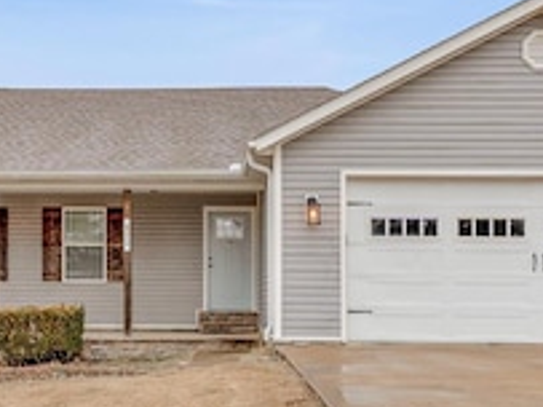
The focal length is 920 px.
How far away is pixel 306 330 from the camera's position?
40.2ft

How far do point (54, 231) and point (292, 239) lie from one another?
501 centimetres

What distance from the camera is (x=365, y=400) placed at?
727 centimetres

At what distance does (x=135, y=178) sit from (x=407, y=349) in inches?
197

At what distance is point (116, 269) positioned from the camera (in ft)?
50.7

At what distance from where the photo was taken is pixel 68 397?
9.75 meters

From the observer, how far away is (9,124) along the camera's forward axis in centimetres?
1656

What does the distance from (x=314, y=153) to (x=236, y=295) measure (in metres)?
4.06

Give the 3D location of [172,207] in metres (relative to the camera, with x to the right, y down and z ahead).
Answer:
(-1.73, 0.07, 15.64)

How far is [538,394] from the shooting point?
25.8 feet

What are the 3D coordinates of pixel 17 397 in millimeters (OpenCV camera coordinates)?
(-2898, 2208, 10134)

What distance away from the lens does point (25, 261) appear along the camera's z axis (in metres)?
15.3

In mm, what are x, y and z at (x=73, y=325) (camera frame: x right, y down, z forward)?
(-2982, 1825, 13473)

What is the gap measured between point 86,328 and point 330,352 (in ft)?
17.6

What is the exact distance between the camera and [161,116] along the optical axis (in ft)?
56.6

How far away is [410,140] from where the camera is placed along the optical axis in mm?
12550
